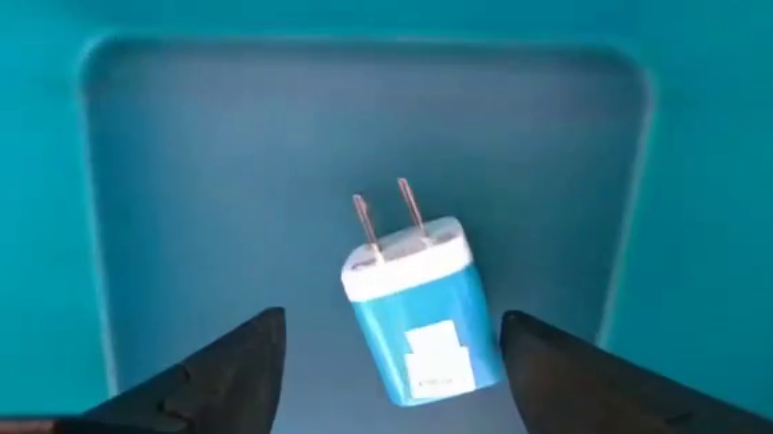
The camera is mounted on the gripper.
Q1. Seen from my wrist camera, is the blue-and-white plug adapter at pixel <415, 311> above or below my line, and how far, in millimetres? Roughly is fine. Digits only. Use signs: + is down.
A1. -9

Q2. Could you tell me how far to the left or right the blue-and-white plug adapter at pixel <415, 311> is from the fingers, in millimetres? Roughly is fine. Digits only. Positive means right.
A2. 3

